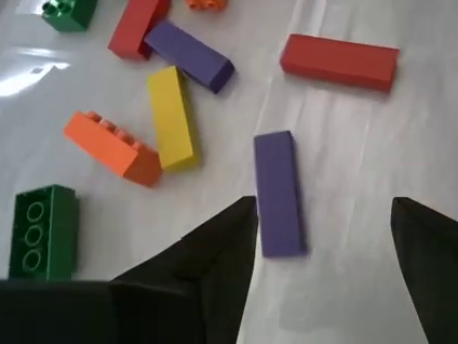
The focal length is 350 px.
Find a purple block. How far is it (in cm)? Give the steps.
Position in the image: (210, 68)
Endpoints: (180, 68), (198, 41)
Apparent size = sqrt((198 - 180)^2 + (68 - 41)^2) = 32 px
Real size ≈ 2.4 cm
Distance = focal length * real size / apparent size = 350 * 2.4 / 32 = 26.2 cm
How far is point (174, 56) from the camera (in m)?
0.261
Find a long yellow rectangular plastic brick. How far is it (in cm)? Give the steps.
Position in the image: (174, 121)
Endpoints: (153, 122), (192, 116)
Apparent size = sqrt((192 - 153)^2 + (122 - 116)^2) = 39 px
Real size ≈ 2.7 cm
Distance = focal length * real size / apparent size = 350 * 2.7 / 39 = 24.2 cm
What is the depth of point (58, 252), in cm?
22.7
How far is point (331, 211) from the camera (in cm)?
21.6
